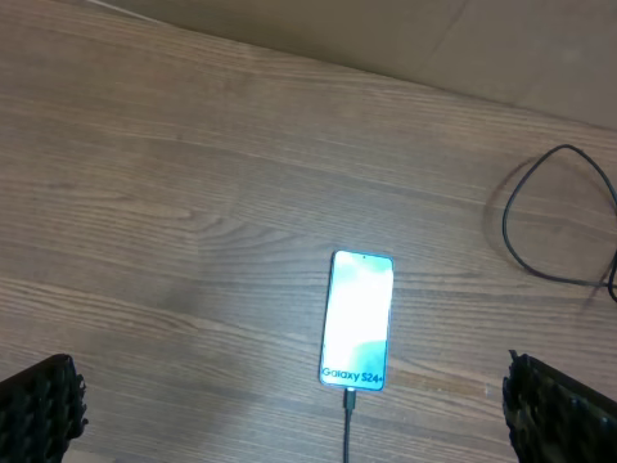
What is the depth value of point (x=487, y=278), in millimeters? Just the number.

544

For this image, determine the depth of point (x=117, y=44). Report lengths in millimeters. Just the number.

544

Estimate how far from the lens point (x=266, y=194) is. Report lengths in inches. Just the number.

21

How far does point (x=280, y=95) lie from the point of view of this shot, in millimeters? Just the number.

562

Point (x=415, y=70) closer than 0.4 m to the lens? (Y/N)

N.

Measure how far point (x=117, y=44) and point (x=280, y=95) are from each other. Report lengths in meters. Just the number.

0.23

